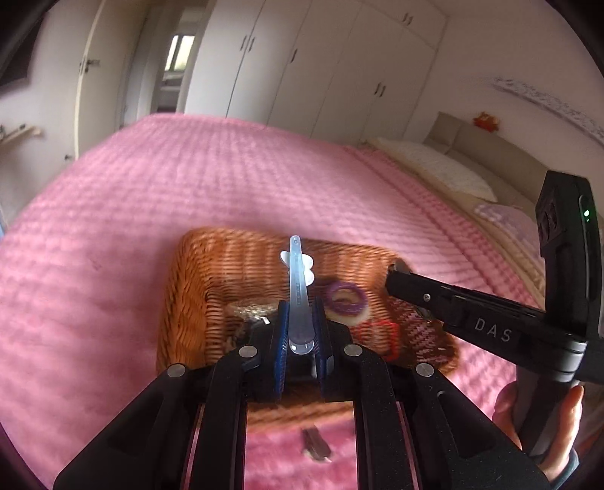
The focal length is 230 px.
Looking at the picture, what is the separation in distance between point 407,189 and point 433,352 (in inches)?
32.89

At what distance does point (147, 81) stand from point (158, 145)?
326.9 centimetres

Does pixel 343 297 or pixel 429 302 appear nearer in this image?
pixel 429 302

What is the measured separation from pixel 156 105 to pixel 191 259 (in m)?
4.17

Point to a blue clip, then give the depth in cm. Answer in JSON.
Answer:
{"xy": [298, 287], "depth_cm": 13.0}

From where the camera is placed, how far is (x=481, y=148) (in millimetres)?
1126

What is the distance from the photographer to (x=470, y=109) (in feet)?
4.24

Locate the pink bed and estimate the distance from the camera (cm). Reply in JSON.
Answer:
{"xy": [113, 226], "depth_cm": 24.9}

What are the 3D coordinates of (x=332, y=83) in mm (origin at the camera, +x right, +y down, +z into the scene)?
(260, -1419, 1596)

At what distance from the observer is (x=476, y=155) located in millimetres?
1166

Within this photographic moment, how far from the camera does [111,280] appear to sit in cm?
19.2

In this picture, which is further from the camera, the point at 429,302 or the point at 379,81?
the point at 379,81

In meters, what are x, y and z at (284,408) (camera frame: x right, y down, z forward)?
(-0.011, 0.099, 0.121)

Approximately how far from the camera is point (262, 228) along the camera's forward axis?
361 mm

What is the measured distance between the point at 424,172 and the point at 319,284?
1.04m

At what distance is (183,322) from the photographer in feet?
0.51

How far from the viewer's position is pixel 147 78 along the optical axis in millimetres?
2103

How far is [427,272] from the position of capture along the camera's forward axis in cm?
43.8

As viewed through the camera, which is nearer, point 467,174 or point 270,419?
point 270,419
